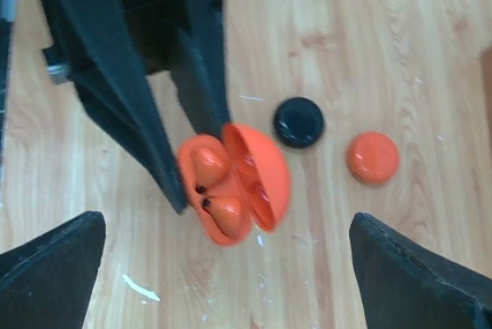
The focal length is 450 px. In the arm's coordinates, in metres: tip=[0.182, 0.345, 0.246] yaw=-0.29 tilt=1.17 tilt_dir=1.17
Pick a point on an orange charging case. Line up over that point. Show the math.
Orange charging case: pixel (257, 180)
Spot straight below the gripper: (207, 238)
Offset right in the picture ≈ 0.017 m
Offset up in the picture ≈ 0.022 m
Picture right, in the arm's axes = (cos(yaw), sin(yaw)) = (cos(-0.29), sin(-0.29)) = (0.958, -0.286)
Picture up, in the arm's axes = (-sin(yaw), cos(yaw)) = (0.286, 0.958)
Move = offset right · picture right + offset up · picture up = 0.017 · (0.958, -0.286) + 0.022 · (0.286, 0.958) = (0.023, 0.016) m
Goal = tip + move = (0.182, 0.345) + (0.023, 0.016) = (0.205, 0.361) m
Distance to move = √(0.023² + 0.016²) = 0.028 m
Lined up to begin with (within 0.02 m)? 0.028 ≥ 0.02, so no
